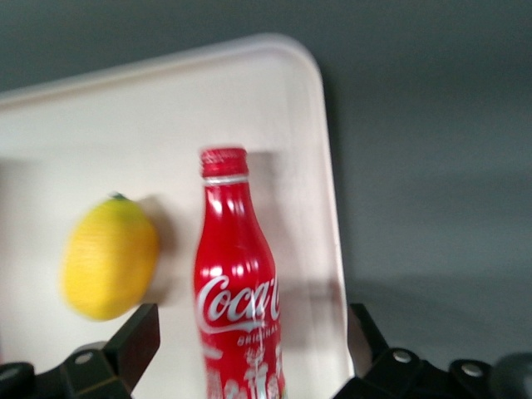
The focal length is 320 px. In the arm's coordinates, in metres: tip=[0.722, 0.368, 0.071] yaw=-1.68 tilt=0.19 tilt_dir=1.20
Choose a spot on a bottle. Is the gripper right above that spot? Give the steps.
Bottle: at (235, 278)
Where the gripper would land: (262, 289)
Error right in the picture ≈ -0.013 m
Error up in the picture ≈ 0.009 m
Picture right, in the arm's axes = (cos(yaw), sin(yaw)) = (cos(-1.68), sin(-1.68)) = (-0.109, -0.994)
Picture up, in the arm's axes = (-sin(yaw), cos(yaw)) = (0.994, -0.109)
Move = error right × picture right + error up × picture up = -0.013 × (-0.109, -0.994) + 0.009 × (0.994, -0.109) = (0.010, 0.012) m
Goal = tip + move = (0.722, 0.368) + (0.010, 0.012) = (0.732, 0.380) m
Distance to move = √(0.010² + 0.012²) = 0.016 m
Lined up (within 0.02 m)? 0.016 < 0.02, so yes
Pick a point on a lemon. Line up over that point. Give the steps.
Lemon: at (111, 253)
Where the gripper would land: (262, 289)
Error right in the picture ≈ -0.100 m
Error up in the picture ≈ 0.017 m
Picture right, in the arm's axes = (cos(yaw), sin(yaw)) = (cos(-1.68), sin(-1.68)) = (-0.109, -0.994)
Picture up, in the arm's axes = (-sin(yaw), cos(yaw)) = (0.994, -0.109)
Move = error right × picture right + error up × picture up = -0.100 × (-0.109, -0.994) + 0.017 × (0.994, -0.109) = (0.028, 0.098) m
Goal = tip + move = (0.722, 0.368) + (0.028, 0.098) = (0.750, 0.466) m
Distance to move = √(0.028² + 0.098²) = 0.102 m
Lined up to begin with (within 0.02 m)? 0.102 ≥ 0.02, so no
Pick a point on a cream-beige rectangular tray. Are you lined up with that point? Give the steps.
Cream-beige rectangular tray: at (126, 129)
Where the gripper would land: (262, 289)
Error right in the picture ≈ -0.124 m
Error up in the picture ≈ 0.105 m
Picture right, in the arm's axes = (cos(yaw), sin(yaw)) = (cos(-1.68), sin(-1.68)) = (-0.109, -0.994)
Picture up, in the arm's axes = (-sin(yaw), cos(yaw)) = (0.994, -0.109)
Move = error right × picture right + error up × picture up = -0.124 × (-0.109, -0.994) + 0.105 × (0.994, -0.109) = (0.118, 0.112) m
Goal = tip + move = (0.722, 0.368) + (0.118, 0.112) = (0.840, 0.480) m
Distance to move = √(0.118² + 0.112²) = 0.163 m
Lined up (within 0.02 m)? 0.163 ≥ 0.02, so no
